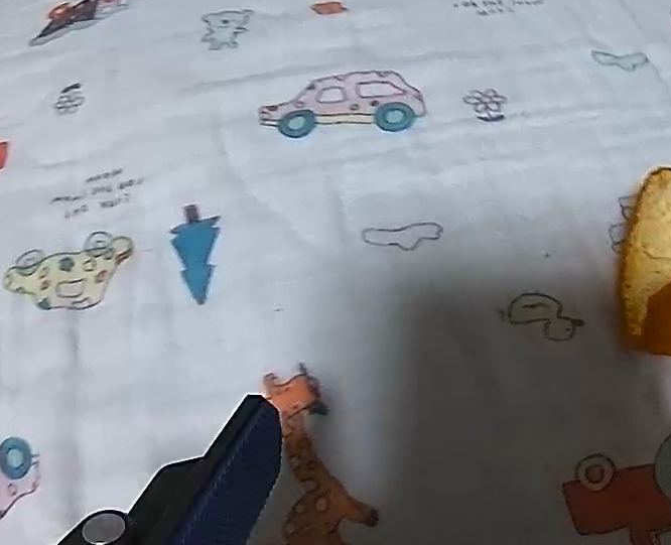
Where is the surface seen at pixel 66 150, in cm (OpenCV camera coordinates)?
(-10.2, -4.3, 21.3)

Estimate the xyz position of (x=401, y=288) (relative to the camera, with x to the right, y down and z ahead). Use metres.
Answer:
(0.018, 0.004, 0.168)

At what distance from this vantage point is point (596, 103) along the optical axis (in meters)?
0.19

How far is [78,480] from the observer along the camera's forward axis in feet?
0.51

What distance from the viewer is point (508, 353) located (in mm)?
155

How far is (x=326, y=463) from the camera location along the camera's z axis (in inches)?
5.80

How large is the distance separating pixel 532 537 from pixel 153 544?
0.09 meters

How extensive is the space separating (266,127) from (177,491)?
0.14m

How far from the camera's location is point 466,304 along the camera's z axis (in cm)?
16.3

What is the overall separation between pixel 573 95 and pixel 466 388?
0.11 m

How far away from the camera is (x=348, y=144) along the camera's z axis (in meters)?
0.20

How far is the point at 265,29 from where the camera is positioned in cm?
23.1

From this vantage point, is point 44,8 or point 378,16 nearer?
point 378,16

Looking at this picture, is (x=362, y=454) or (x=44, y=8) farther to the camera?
(x=44, y=8)

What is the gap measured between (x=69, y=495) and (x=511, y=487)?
0.385 ft

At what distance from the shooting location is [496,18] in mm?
221

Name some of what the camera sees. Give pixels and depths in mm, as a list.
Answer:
- bed (383, 39): 220 mm

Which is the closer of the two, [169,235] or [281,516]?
[281,516]
